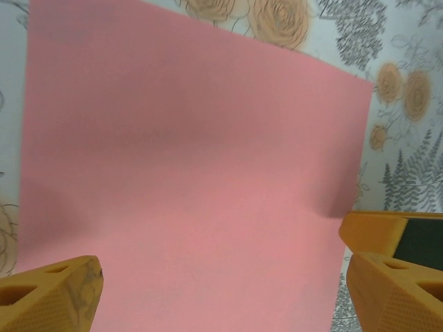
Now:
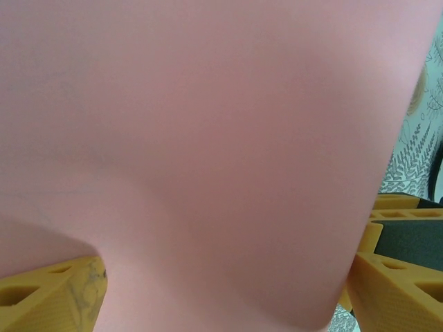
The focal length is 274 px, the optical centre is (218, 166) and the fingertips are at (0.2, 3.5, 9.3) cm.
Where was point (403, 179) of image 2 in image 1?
[418, 183]
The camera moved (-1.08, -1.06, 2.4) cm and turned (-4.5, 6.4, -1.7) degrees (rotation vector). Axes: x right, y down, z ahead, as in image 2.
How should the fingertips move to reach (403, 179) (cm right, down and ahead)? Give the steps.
Same point in image 1: (418, 183)
Lens distortion: small
Without the rotation = (418, 183) rotated by (4.5, -6.4, 1.7) degrees = (374, 166)
Shift in x = 374 - 403 = -29 px
Pixels from centre = 374 - 218 = 156 px
Depth = (focal length · move right - pixels from centre · move ahead) / shift = (274 · (-1.08) - 156 · 2.4) / (-29) = (-295.92 - 374.4) / (-29) = -670.32 / (-29) = 23.1 cm
Right of the camera ≈ 15.9 cm
Down from the camera ≈ 1.1 cm
Offset = (right, down, depth) - fingertips = (15.9, 1.1, 23.1) - (0.2, 3.5, 9.3) = (15.7, -2.4, 13.8) cm
Would the fingertips close on that exact spot? no
